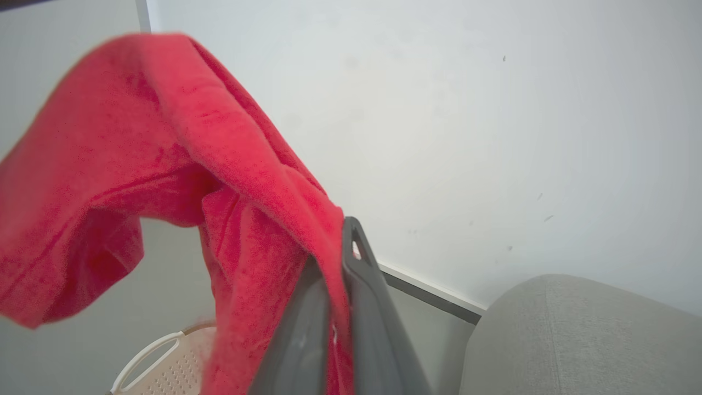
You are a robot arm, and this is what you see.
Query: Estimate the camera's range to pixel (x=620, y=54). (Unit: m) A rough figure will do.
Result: 0.35 meters
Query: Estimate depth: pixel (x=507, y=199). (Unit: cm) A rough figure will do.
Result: 51 centimeters
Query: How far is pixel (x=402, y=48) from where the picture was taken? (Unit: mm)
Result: 497 millimeters
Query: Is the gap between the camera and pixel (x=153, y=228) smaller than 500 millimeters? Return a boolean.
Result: false
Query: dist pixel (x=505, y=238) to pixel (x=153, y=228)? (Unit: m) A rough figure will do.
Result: 1.05 meters
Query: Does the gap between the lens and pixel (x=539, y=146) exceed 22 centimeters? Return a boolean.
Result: true
